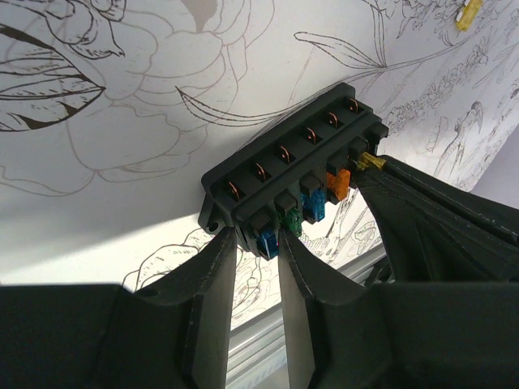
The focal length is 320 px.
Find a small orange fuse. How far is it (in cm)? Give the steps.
Position in the image: (337, 184)
Edges: (327, 184), (349, 184)
Size in pixels = 349 - 327 = 22 px
True size ≈ 1.1 cm
Distance from the camera = focal length · true size / size in pixels = 320 · 1.1 / 22 = 16.0 cm
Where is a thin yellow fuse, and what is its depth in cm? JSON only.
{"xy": [467, 14], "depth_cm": 21.0}
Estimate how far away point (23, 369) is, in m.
0.029
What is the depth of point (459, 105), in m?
0.306
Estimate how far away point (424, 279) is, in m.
0.165
